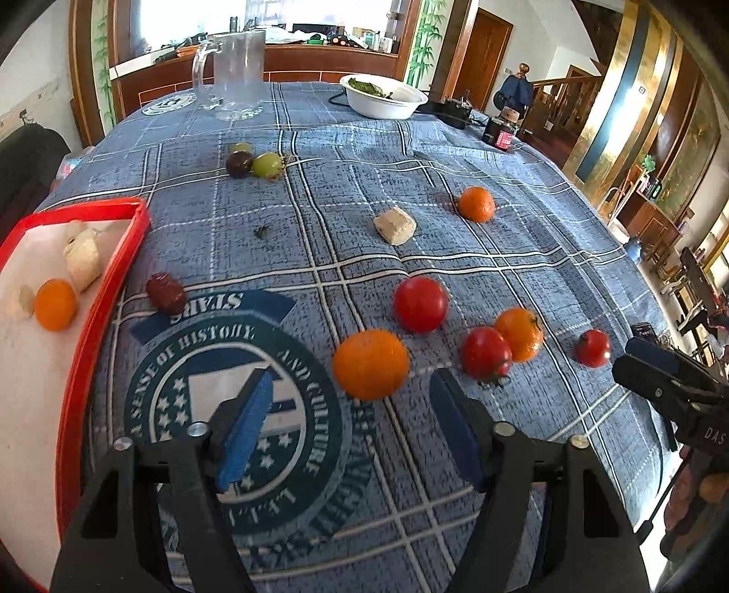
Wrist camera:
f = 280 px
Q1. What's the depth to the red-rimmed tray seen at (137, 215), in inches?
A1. approx. 6.0 inches

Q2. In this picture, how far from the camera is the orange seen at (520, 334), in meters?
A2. approx. 0.145 meters

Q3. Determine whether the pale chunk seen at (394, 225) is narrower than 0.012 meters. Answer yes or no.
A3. no

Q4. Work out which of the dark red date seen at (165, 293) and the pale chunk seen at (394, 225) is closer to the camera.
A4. the dark red date

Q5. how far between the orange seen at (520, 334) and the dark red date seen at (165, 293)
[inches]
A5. approx. 8.3 inches

